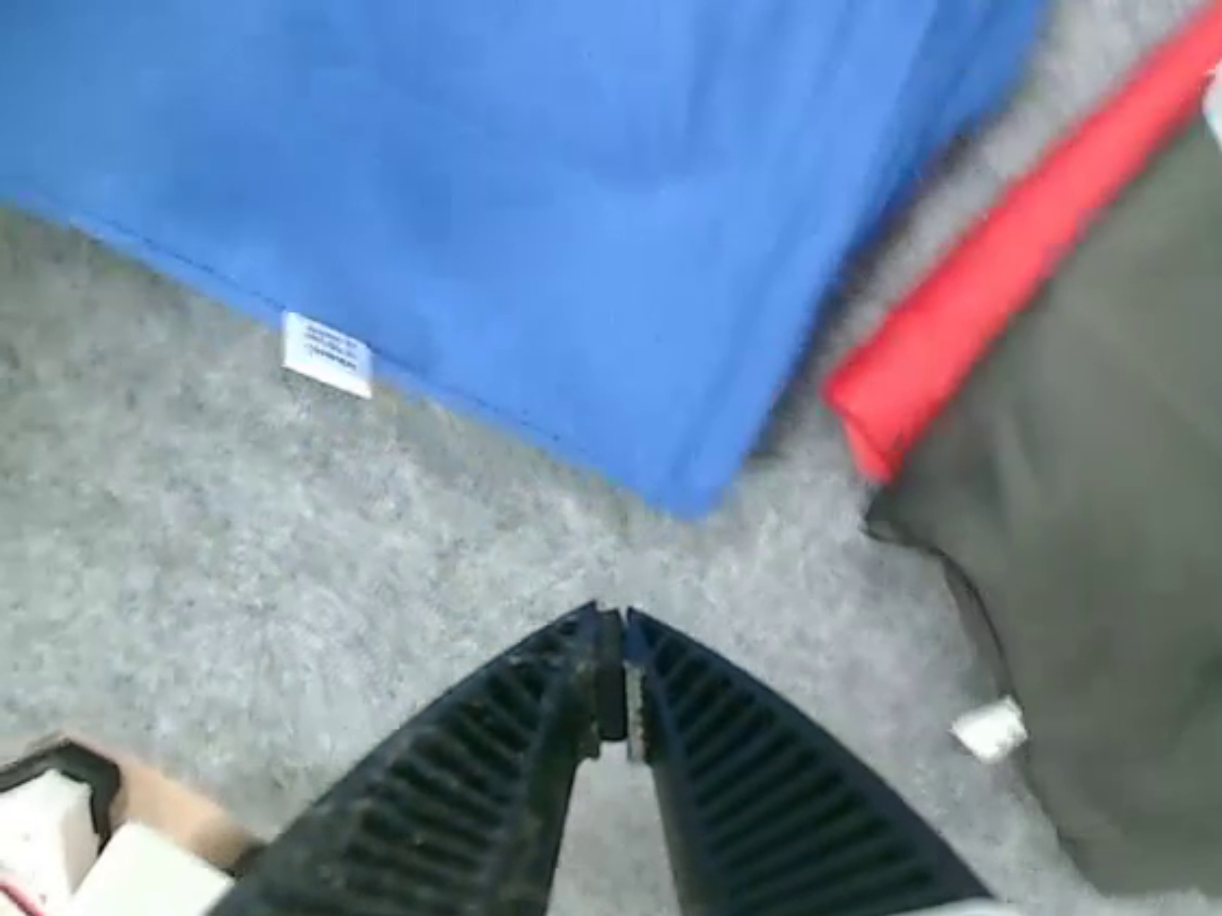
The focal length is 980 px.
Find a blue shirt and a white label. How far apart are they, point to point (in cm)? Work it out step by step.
Blue shirt: pixel (543, 194), depth ≈ 19.4 cm
White label: pixel (328, 350), depth ≈ 20.2 cm
Gap across the image ≈ 5.4 cm
Depth gap = 20.2 - 19.4 = 0.8 cm
Total distance = sqrt(gap across the image^2 + depth gap^2) = sqrt(5.4^2 + 0.8^2) = 5.5 cm
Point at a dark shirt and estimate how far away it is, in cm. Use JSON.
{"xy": [1173, 543], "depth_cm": 17.8}
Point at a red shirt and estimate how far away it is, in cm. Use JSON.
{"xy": [1021, 261], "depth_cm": 19.1}
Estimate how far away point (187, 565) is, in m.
0.224
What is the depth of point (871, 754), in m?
0.254
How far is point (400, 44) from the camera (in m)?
0.183
